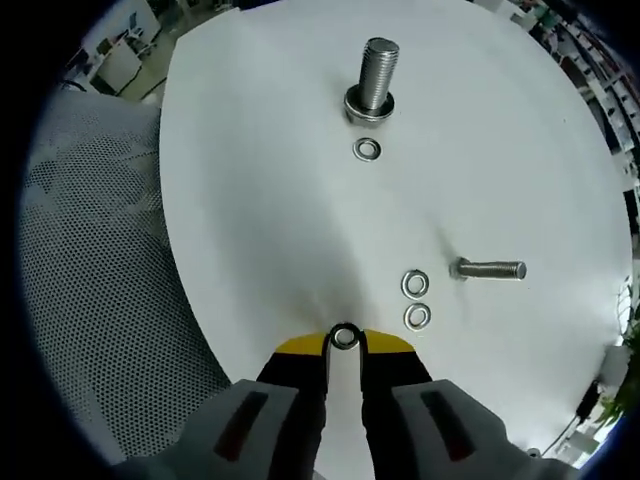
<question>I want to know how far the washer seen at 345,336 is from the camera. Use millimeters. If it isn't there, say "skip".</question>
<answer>128 mm.</answer>
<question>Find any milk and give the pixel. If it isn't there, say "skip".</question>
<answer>skip</answer>
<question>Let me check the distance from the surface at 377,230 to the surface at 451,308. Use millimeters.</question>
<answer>79 mm.</answer>
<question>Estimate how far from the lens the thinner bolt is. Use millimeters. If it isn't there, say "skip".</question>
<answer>92 mm.</answer>
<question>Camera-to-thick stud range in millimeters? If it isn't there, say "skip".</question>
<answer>93 mm.</answer>
